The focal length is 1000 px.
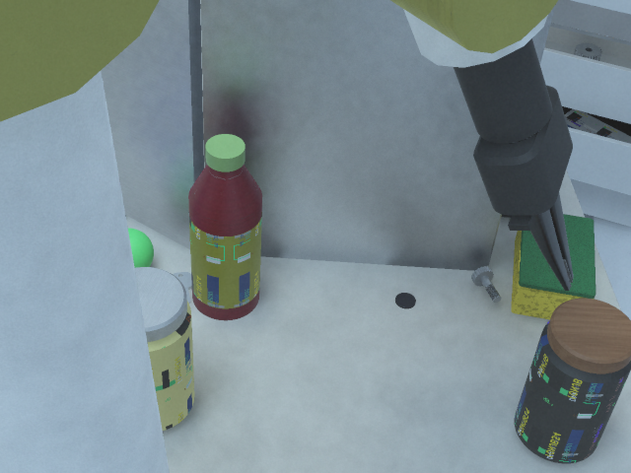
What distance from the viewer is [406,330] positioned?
2.794 ft

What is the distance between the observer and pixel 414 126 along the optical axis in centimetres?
79.9

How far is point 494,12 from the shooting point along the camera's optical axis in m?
0.522

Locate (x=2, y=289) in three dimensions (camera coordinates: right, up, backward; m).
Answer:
(-0.101, -0.017, -0.319)

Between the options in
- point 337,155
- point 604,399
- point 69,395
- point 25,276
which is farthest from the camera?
point 337,155

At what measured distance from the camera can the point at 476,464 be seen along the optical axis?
0.758m

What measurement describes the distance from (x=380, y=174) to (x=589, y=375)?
24.7 cm

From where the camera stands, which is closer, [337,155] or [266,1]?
[266,1]

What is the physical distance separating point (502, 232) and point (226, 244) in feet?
0.975

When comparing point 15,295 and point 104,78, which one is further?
point 104,78

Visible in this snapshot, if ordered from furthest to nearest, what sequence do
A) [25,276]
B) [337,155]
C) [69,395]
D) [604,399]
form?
[337,155]
[604,399]
[69,395]
[25,276]

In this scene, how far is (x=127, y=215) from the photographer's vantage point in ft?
3.050

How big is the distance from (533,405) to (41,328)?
19.01 inches

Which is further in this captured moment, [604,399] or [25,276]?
[604,399]

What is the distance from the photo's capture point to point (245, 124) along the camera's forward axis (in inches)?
31.61

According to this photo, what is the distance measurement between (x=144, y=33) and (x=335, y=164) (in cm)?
18.7

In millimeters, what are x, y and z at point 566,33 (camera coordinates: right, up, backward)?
(569, 462, -2273)

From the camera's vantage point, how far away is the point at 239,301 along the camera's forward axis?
0.835 metres

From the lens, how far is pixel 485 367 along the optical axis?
82.8cm

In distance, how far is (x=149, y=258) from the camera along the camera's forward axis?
33.88 inches

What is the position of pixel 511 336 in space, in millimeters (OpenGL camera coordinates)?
(167, -85, -854)

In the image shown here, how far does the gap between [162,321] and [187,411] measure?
0.113 metres

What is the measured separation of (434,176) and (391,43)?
13.6 cm
